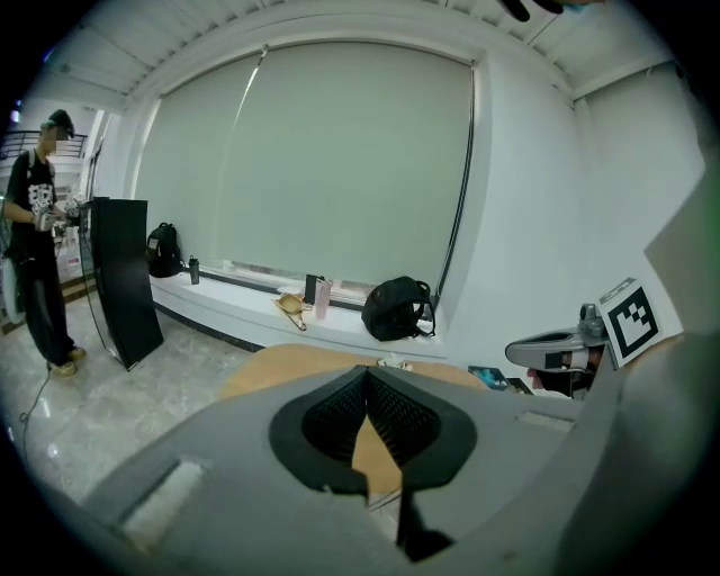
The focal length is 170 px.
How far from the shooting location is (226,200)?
989mm

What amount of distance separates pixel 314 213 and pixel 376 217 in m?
0.391

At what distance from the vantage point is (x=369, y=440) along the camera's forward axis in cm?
35.6

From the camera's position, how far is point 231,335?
1.079 m

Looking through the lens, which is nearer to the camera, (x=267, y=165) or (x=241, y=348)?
(x=267, y=165)

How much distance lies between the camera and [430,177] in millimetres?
925

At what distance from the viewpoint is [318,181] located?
0.954m

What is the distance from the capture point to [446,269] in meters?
1.087

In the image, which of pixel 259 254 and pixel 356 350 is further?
pixel 259 254

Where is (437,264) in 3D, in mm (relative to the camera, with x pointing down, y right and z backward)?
(-132, 501, -1082)

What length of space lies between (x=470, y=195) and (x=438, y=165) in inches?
10.91

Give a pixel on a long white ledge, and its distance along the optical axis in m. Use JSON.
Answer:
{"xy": [224, 300], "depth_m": 0.996}

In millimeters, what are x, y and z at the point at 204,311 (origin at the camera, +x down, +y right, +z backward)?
(206, -1222, -1031)

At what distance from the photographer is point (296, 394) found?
2.51 inches

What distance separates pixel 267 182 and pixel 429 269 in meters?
1.239

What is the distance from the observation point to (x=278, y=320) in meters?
0.990

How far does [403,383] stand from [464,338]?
3.652ft

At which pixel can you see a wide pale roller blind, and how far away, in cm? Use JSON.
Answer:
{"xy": [327, 156], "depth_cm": 90.8}

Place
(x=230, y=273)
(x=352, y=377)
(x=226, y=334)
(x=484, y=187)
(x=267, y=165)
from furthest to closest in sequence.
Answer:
(x=230, y=273) → (x=226, y=334) → (x=267, y=165) → (x=484, y=187) → (x=352, y=377)

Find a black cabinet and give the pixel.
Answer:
[120,281]
